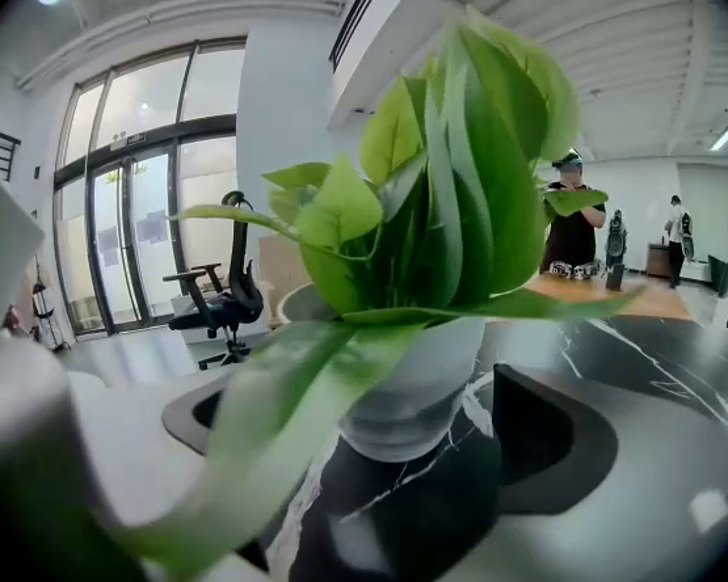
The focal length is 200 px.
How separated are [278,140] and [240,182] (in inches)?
27.24

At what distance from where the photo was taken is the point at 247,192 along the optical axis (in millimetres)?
1981

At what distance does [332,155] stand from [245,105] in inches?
51.97

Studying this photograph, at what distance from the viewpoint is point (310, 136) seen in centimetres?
204.7

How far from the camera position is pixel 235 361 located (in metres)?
1.26

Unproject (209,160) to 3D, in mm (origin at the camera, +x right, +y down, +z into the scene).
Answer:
(-2049, -1637, 1890)

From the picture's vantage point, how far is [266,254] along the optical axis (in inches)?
83.19

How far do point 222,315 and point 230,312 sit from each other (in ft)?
0.16

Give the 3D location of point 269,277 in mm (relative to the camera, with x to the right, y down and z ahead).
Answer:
(-1066, -143, 2127)

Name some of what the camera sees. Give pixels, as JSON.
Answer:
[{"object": "white pot", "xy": [413, 378]}]

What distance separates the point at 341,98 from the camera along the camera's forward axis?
1531 mm

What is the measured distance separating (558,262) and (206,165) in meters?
3.82

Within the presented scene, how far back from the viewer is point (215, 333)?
120.8 centimetres

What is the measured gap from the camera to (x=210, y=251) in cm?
217.0

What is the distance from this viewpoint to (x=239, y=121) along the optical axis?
5.533 feet
